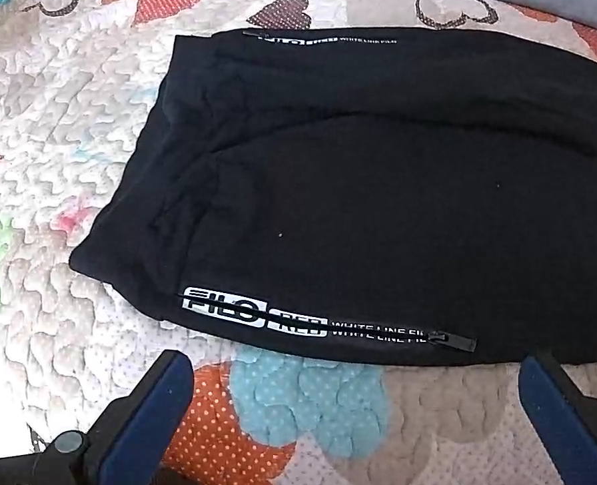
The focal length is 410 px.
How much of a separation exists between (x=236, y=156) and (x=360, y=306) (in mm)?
126

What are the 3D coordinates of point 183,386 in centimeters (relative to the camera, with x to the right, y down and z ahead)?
(-3.4, 4.1, 10.9)

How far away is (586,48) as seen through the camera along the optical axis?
364mm

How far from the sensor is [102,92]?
349 mm

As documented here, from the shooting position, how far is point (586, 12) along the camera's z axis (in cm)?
38.2

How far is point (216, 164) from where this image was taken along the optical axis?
0.849 feet

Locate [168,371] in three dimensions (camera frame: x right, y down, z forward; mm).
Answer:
(-36, 34, 103)

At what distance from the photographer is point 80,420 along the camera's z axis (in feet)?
0.654

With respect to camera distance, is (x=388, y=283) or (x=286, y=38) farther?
(x=286, y=38)

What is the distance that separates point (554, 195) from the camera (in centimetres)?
23.8

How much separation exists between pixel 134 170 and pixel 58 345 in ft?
0.437

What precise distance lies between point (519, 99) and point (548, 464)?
254mm

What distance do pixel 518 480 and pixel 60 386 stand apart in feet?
0.867

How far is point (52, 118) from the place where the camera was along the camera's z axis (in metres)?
0.330

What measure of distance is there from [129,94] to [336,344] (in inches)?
11.63

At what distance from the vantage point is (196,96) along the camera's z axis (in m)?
0.304

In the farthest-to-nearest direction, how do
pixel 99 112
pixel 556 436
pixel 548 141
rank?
1. pixel 99 112
2. pixel 548 141
3. pixel 556 436

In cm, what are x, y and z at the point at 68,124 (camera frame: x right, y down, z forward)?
(-21.6, -10.5, 32.5)

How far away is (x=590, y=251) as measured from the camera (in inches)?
8.49

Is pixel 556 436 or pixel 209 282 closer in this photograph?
pixel 556 436

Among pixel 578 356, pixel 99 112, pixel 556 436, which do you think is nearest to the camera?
pixel 556 436

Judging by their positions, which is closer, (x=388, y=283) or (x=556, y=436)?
(x=556, y=436)

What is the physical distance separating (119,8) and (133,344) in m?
0.429
